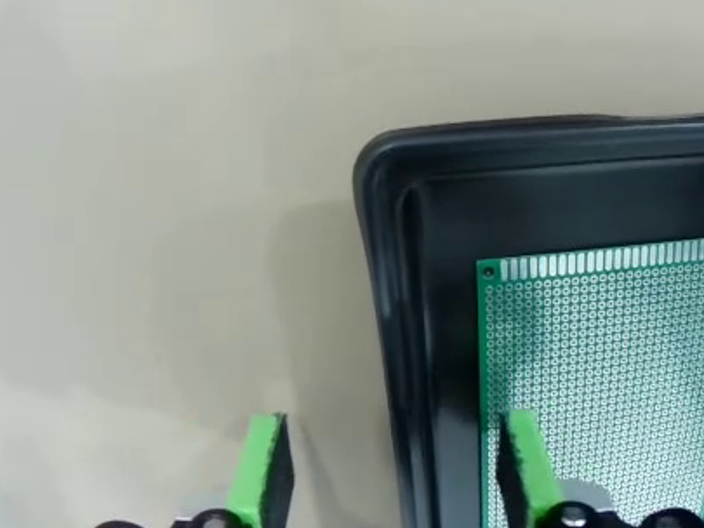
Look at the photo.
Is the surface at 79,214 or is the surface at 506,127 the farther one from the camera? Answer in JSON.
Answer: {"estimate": "surface at 79,214"}
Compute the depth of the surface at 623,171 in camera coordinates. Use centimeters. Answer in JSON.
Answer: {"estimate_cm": 14.4}
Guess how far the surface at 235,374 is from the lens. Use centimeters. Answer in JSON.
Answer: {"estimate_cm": 16.5}
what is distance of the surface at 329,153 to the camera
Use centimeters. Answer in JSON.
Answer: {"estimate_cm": 14.5}
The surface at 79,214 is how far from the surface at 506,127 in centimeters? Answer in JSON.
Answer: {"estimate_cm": 10.6}
